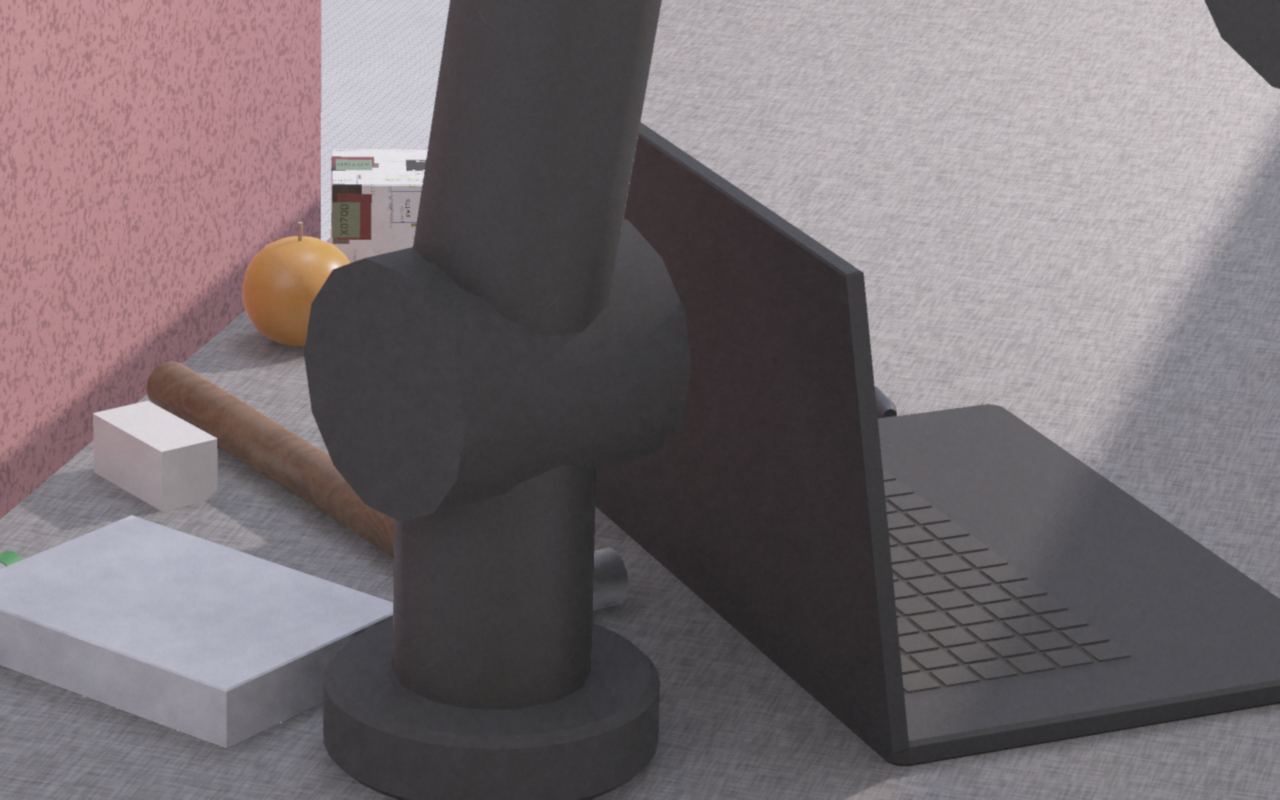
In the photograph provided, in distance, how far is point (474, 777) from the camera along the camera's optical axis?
181.2 centimetres

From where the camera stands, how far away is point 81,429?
3.089 metres

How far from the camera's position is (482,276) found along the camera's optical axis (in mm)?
1761

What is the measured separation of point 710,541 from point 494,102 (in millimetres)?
344

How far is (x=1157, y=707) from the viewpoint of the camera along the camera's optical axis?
1.917m

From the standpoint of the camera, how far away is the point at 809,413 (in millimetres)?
1854

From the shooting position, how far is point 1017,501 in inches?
83.96

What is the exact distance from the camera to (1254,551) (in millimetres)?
2113

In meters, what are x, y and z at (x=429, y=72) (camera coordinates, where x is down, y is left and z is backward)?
(-0.389, 0.250, -5.260)

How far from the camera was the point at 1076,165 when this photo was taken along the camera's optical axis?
2.688 m

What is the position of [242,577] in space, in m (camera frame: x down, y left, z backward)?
(0.079, 0.177, -1.977)

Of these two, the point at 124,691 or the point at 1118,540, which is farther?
the point at 1118,540

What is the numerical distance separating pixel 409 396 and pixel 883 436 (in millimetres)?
485

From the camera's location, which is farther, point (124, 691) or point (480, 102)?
point (124, 691)

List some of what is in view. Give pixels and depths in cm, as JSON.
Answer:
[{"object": "box", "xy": [178, 628], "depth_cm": 192.1}, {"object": "block", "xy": [155, 455], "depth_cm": 211.6}]

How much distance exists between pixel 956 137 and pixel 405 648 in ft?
3.196

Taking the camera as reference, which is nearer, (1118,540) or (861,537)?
(861,537)

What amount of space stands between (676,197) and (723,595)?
0.194 m
